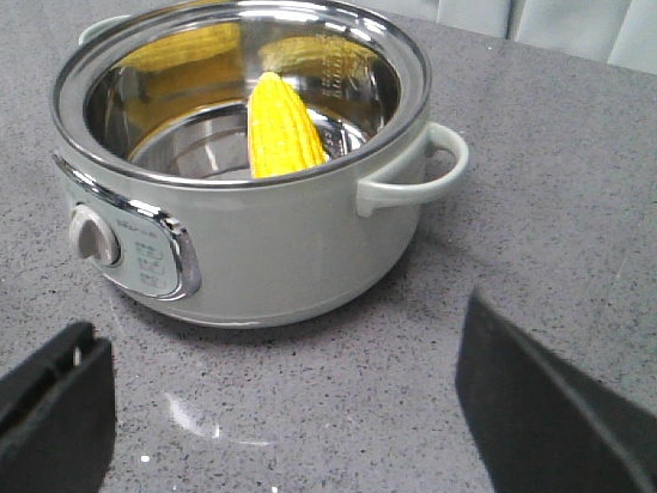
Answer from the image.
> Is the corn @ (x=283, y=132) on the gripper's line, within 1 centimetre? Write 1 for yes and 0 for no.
0
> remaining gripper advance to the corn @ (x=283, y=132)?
11.2 inches
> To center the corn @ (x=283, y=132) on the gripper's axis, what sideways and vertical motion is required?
right: 0.1 inches; down: 1.0 inches
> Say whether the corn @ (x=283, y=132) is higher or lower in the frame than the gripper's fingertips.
higher
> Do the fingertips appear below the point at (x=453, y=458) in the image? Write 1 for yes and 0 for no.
0
